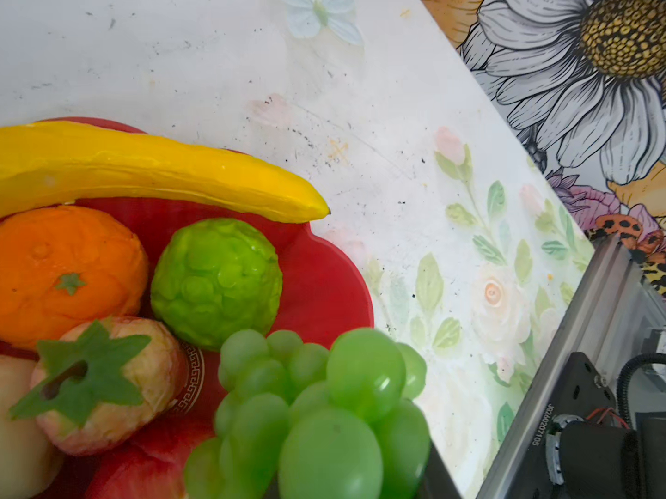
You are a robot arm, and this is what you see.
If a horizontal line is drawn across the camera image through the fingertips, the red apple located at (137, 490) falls below it.
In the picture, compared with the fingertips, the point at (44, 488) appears lower.
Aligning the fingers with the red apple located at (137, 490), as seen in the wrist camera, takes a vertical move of 4.5 centimeters down.
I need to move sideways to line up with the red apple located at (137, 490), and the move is 8.5 centimeters left.
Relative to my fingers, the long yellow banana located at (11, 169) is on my left.
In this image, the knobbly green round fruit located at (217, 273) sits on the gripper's left.
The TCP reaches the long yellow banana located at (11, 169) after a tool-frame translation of 14.1 centimeters left, 5.6 centimeters up and 6.6 centimeters forward.
